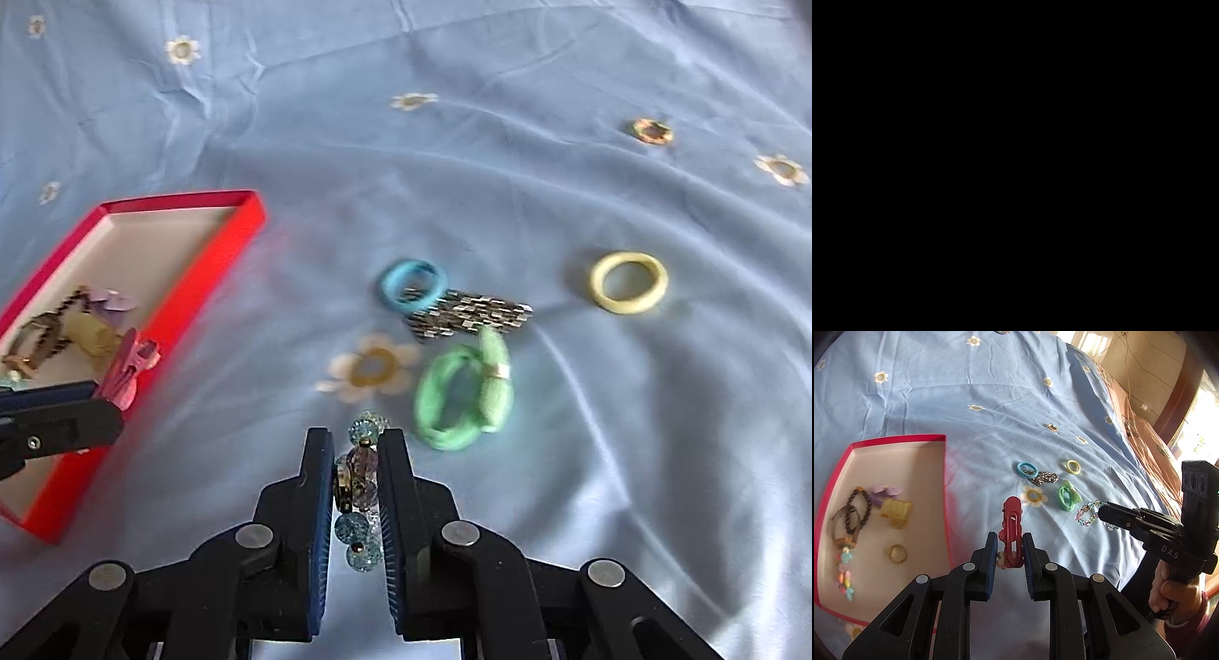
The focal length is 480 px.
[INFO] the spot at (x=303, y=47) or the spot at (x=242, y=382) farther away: The spot at (x=303, y=47).
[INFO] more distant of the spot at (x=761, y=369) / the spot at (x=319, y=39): The spot at (x=319, y=39).
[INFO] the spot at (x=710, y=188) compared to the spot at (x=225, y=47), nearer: The spot at (x=710, y=188).
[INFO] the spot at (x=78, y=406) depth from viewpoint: 148 mm.
